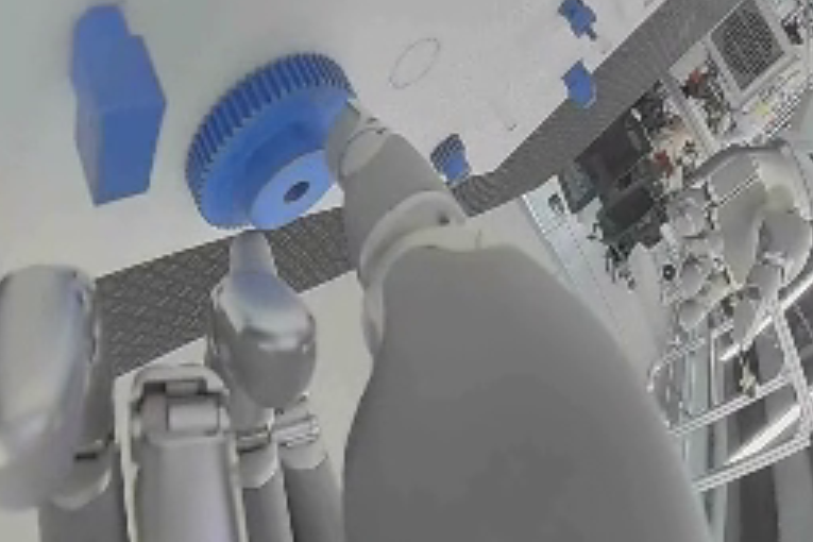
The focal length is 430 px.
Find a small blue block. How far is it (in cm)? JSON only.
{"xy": [116, 87], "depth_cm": 6.3}
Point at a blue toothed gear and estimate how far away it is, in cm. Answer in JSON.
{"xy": [259, 157], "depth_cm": 12.2}
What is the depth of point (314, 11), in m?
0.10
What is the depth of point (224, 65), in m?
0.10
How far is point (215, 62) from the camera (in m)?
0.10
